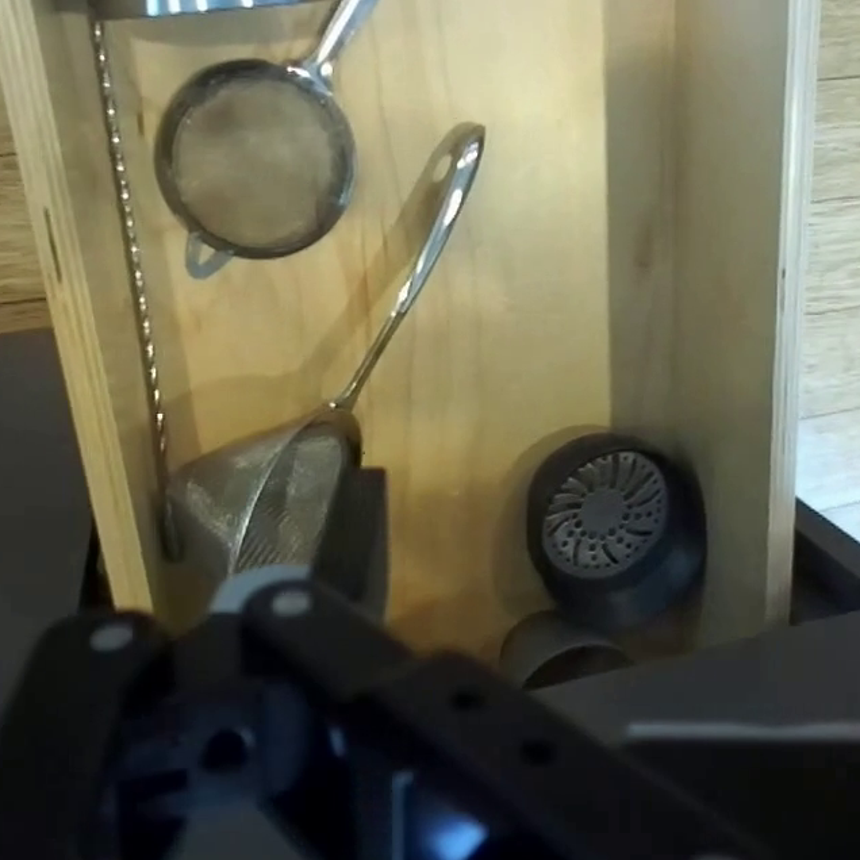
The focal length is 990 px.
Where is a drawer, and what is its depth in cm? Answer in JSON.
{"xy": [586, 26], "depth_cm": 41.1}
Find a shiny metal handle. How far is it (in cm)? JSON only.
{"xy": [448, 177], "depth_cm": 41.4}
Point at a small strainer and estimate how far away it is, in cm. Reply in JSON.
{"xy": [256, 492], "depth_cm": 39.4}
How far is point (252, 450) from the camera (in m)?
0.411
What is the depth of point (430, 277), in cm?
42.9
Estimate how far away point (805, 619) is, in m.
0.424
